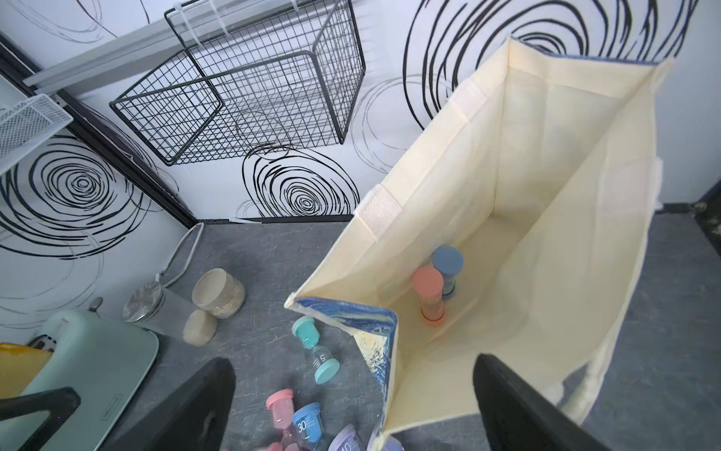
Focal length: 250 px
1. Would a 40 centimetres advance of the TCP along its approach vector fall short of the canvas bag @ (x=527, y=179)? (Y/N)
N
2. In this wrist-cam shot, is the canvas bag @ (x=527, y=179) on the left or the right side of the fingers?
right
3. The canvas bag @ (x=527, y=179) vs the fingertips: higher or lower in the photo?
higher
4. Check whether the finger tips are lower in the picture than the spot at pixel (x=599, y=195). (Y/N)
Y
